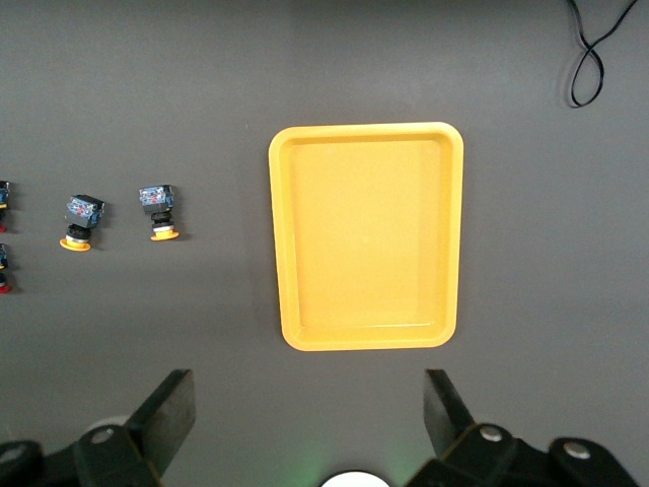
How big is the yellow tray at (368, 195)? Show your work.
Physical size ~ 33.4 cm
Edge pixels: (365, 124), (372, 348)
Size in pixels = sqrt((372 - 365)**2 + (348 - 124)**2) = 224 px
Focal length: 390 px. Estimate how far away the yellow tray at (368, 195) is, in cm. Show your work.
Depth = focal length * physical size / size in pixels = 390 * 33.4 / 224 = 58.2 cm
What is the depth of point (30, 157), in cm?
57.4
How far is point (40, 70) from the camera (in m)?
0.54
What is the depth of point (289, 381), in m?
0.66
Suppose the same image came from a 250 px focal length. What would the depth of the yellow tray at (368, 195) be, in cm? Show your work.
Depth = focal length * physical size / size in pixels = 250 * 33.4 / 224 = 37.3 cm
